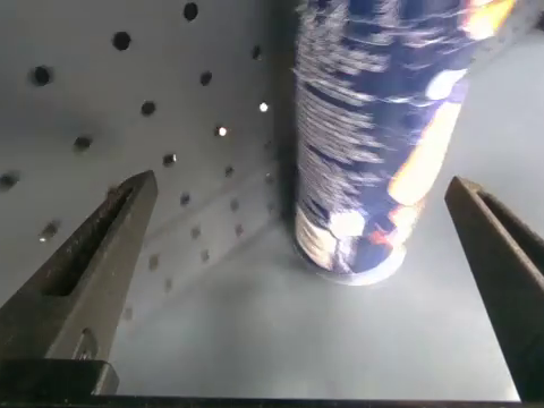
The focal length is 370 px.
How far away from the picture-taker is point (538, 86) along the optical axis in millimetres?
333

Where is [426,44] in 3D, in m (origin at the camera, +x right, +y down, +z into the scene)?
(0.046, -0.047, 0.111)

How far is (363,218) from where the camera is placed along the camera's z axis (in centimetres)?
16.9

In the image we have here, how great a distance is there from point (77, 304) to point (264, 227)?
15.3 cm

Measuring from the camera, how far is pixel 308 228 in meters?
0.193

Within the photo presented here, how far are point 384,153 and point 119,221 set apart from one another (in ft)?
0.317

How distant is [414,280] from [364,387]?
0.223 feet

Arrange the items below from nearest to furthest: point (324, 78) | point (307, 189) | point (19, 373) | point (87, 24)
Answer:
point (19, 373) < point (87, 24) < point (324, 78) < point (307, 189)

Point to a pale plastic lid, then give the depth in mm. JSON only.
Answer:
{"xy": [371, 273], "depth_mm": 204}

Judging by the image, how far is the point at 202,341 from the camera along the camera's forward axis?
0.187 m

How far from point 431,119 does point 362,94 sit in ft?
0.092

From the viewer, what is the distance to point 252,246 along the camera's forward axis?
0.725 ft

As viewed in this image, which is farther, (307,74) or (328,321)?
(328,321)

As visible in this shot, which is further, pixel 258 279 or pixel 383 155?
pixel 258 279

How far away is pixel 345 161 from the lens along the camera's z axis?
149 mm

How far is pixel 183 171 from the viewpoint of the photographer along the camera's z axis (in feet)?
0.515

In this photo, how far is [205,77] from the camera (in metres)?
0.142

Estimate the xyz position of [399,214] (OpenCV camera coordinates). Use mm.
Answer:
(58, 5, 169)
